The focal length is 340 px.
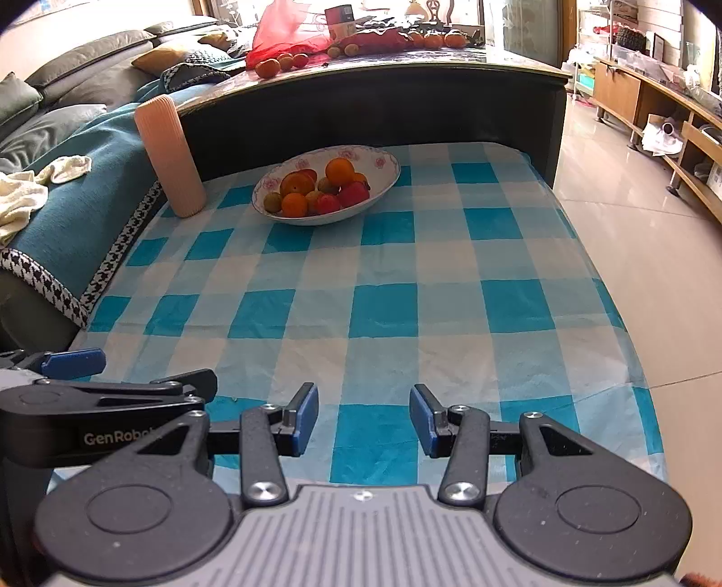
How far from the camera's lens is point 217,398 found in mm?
249

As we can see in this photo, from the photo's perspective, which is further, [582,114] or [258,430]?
[582,114]

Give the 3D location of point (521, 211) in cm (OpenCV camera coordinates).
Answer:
(18.1, -11.7, 34.1)

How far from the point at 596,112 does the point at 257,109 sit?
2.178 metres

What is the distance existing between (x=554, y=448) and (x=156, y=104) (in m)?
0.502

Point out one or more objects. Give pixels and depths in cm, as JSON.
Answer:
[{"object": "red bag", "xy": [289, 32], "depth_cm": 62.7}]

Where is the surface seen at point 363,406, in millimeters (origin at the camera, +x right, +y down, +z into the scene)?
(0, 64, 231)

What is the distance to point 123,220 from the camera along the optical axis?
38.8 centimetres

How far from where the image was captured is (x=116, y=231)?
14.73 inches

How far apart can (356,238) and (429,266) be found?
0.292ft

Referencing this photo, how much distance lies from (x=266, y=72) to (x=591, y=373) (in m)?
0.560

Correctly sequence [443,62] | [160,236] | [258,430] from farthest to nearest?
[160,236]
[443,62]
[258,430]

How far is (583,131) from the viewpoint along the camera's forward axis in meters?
1.260

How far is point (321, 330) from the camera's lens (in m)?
0.280

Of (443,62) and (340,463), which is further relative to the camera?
(443,62)

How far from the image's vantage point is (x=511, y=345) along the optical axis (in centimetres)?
24.1

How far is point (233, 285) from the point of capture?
0.334m

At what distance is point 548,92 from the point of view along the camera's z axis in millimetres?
357
